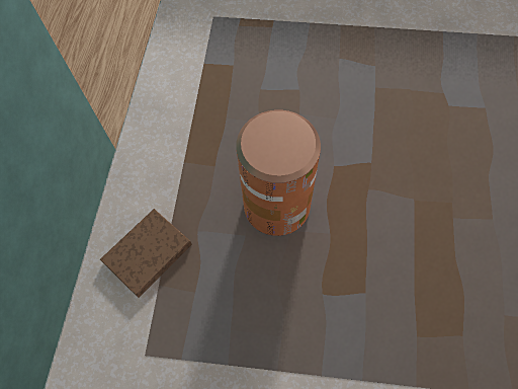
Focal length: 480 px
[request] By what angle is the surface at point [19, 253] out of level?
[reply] 90 degrees.
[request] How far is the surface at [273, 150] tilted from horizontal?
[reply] 0 degrees.
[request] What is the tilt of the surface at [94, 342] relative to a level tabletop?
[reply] 0 degrees.
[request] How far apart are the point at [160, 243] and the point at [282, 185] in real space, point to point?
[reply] 15.3 cm.
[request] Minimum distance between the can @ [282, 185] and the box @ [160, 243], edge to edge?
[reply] 5.9 cm.
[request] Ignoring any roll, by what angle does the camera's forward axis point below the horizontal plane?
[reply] 65 degrees.
